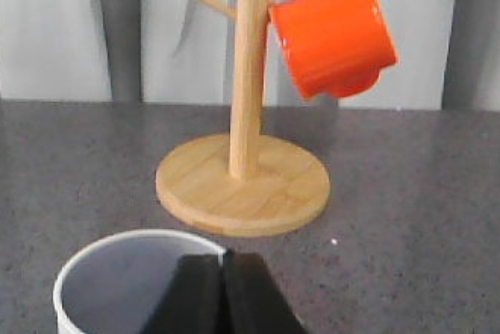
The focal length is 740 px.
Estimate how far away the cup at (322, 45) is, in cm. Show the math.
Real size: about 6.7 cm
Opposite edges: (286, 59), (385, 22)
Size in pixels = sqrt((385 - 286)^2 + (59 - 22)^2) = 106 px
Depth = focal length * real size / size in pixels = 740 * 6.7 / 106 = 46.8 cm
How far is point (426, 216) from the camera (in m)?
0.538
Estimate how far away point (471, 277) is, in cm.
48.0
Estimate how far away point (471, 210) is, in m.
0.546
